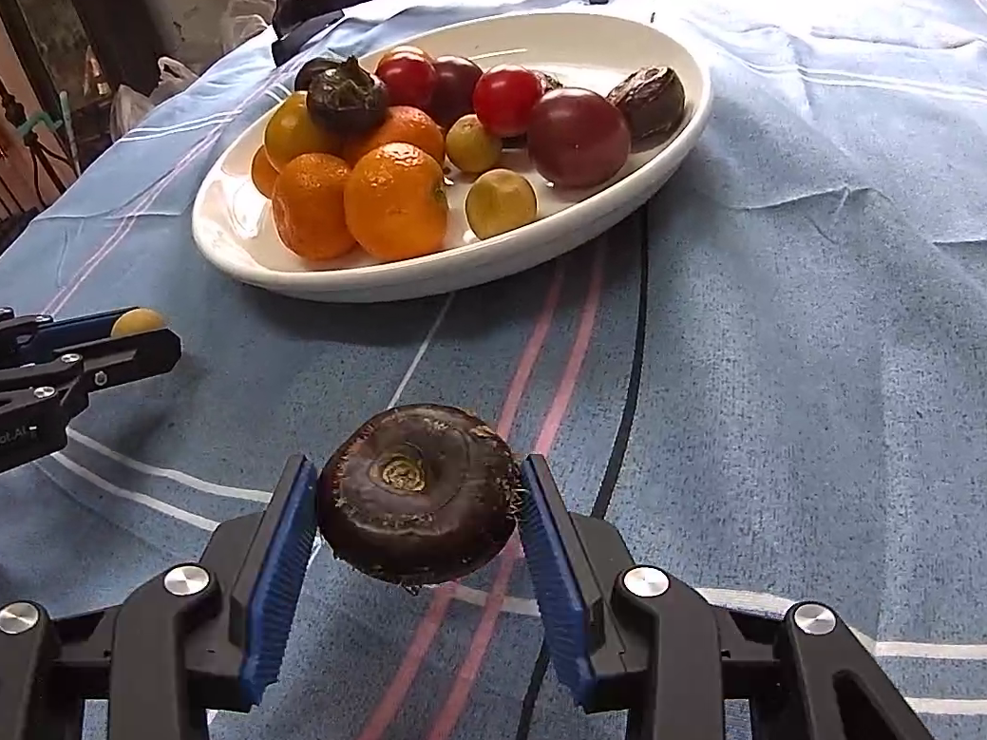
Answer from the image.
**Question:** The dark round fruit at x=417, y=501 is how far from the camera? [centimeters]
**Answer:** 11.0

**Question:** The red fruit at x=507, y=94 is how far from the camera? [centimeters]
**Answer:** 22.7

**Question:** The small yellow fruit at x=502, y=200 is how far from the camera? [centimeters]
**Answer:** 20.0

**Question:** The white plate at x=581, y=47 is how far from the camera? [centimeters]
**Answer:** 30.0

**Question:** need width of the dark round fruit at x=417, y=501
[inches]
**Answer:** 1.6

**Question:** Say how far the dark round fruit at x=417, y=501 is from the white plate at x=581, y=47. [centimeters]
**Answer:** 28.6

